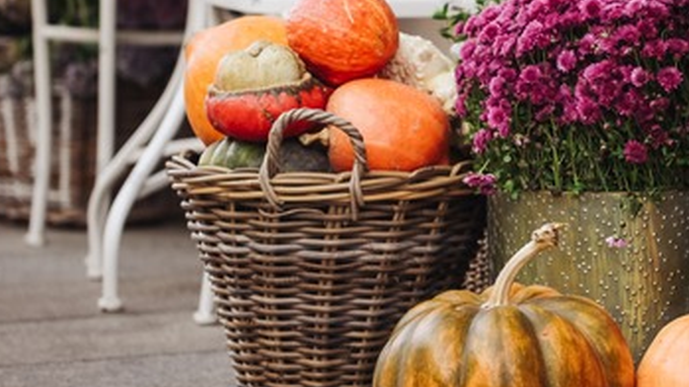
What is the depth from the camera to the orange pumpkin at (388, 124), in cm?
363.3
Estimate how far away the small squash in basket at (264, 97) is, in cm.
366.4
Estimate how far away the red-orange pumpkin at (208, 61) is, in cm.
388.5
